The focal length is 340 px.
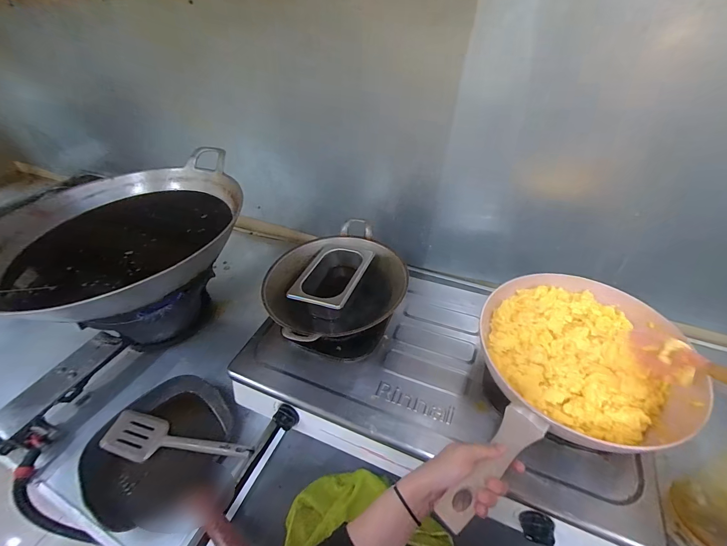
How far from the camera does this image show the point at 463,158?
0.722m

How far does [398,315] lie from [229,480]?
0.422m

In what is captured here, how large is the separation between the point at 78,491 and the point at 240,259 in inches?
25.47

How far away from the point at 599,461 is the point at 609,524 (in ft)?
0.252

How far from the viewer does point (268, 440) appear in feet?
2.055

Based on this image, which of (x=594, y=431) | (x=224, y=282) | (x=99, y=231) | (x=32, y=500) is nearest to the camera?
(x=594, y=431)

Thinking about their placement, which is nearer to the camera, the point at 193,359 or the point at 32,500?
the point at 32,500

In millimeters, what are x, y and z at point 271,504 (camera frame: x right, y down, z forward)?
(-151, 383, 560)

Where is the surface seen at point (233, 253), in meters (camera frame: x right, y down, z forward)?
(-0.401, -0.060, 1.047)

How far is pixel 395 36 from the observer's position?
2.133 ft

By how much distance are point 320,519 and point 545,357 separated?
0.437m

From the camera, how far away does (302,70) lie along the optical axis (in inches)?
31.90

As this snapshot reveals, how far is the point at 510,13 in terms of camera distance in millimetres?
551

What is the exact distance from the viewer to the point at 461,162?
2.393 feet

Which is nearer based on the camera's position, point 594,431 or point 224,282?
point 594,431

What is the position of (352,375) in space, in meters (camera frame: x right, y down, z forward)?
(-0.020, 0.187, 0.615)

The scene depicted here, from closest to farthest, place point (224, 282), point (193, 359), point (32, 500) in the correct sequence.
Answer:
point (32, 500)
point (193, 359)
point (224, 282)

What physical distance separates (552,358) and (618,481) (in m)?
0.181

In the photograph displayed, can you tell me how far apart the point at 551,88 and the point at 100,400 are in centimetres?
105.0

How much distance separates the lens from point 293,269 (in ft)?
2.321

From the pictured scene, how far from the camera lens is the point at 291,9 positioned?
70.5cm

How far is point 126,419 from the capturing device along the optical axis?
0.614m

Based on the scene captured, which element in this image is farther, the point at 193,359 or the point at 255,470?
the point at 193,359
